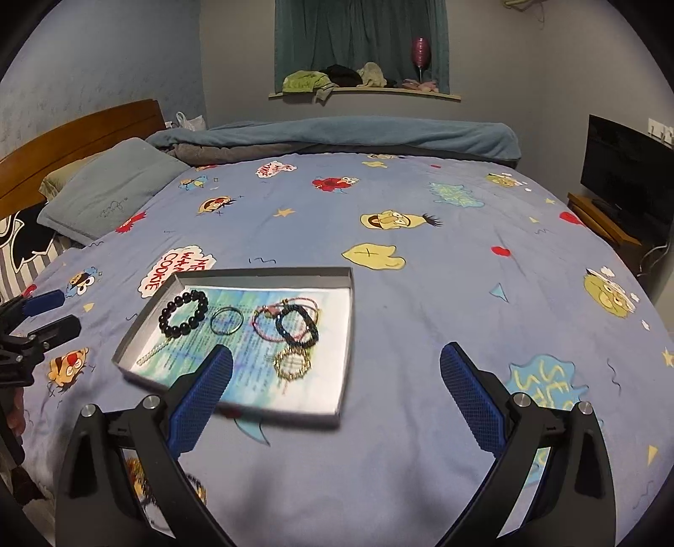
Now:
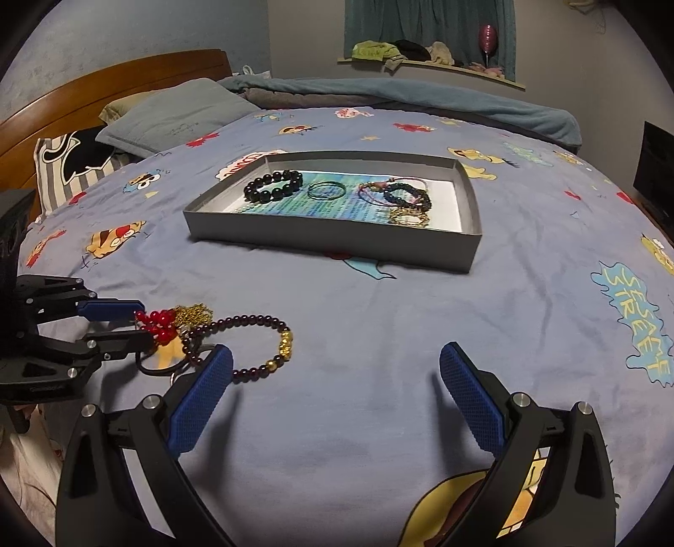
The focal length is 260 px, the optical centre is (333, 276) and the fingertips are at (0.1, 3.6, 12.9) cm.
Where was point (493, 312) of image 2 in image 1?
[352, 472]
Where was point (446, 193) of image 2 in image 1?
[339, 311]
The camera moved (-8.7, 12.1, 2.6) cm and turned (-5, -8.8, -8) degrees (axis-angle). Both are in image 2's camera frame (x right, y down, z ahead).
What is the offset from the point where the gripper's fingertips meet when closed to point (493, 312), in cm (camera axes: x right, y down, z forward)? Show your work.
Same point in image 1: (352, 472)
Lens distortion: too large to triangulate
Estimated depth ≈ 14.9 cm
Right of the camera ≈ 10.7 cm
Down from the camera ≈ 2.5 cm
From the fingertips = (right, down, depth) - fingertips = (10.7, 2.5, 14.9) - (0.1, 3.6, 12.9) = (10.6, -1.1, 2.0) cm
Would the fingertips close on that exact spot? no
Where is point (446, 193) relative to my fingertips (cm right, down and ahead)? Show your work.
Same point in image 1: (339, 311)
Lens distortion: too large to triangulate
Estimated depth ≈ 28.5 cm
Right of the camera ≈ 13.8 cm
Down from the camera ≈ -10.1 cm
From the fingertips = (right, down, depth) - fingertips = (13.8, -10.1, 28.5) - (0.1, 3.6, 12.9) = (13.7, -13.7, 15.6) cm
Would the fingertips close on that exact spot? no
